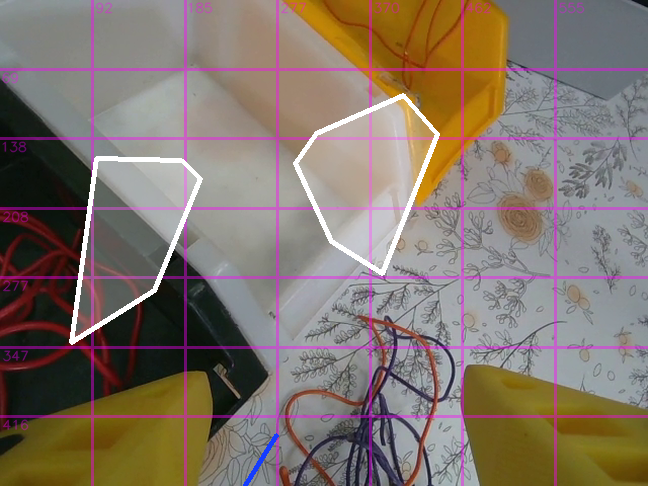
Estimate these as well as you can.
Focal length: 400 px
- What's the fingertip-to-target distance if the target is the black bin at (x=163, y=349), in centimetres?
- about 12.7 cm
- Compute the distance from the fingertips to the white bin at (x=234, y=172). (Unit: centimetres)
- about 17.1 cm
